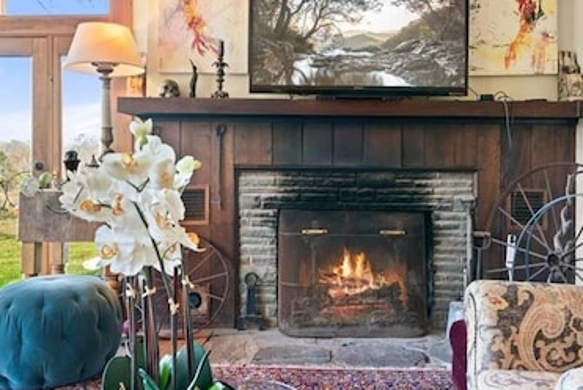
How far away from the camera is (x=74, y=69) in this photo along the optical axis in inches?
137

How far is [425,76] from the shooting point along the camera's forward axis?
10.4 ft

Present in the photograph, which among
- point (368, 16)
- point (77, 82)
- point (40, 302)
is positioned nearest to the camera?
point (40, 302)

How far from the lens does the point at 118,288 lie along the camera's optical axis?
11.4 ft

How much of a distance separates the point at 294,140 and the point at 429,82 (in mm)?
864

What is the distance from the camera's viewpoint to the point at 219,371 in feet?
9.24

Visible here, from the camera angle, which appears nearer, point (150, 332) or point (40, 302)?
point (150, 332)

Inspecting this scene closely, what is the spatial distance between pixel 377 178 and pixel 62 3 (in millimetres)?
2381

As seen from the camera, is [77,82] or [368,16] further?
[77,82]

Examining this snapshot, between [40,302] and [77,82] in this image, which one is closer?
[40,302]

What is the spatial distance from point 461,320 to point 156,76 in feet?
7.65

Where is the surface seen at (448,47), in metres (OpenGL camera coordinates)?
(0.91, 0.85, -3.14)

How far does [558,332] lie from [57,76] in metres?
3.35

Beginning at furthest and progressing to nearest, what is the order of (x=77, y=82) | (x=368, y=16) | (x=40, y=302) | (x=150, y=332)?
(x=77, y=82) > (x=368, y=16) > (x=40, y=302) > (x=150, y=332)

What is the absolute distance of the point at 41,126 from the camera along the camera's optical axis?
3.80m

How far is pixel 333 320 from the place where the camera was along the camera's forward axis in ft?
11.1

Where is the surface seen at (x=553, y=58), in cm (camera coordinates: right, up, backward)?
(160, 83, -328)

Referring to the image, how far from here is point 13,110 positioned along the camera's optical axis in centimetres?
384

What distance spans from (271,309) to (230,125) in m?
1.14

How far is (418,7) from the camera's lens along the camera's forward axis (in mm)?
3121

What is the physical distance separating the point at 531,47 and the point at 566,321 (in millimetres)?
2113

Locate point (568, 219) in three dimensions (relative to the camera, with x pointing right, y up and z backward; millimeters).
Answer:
(1654, -145, -3264)

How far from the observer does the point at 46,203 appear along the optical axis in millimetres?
3338
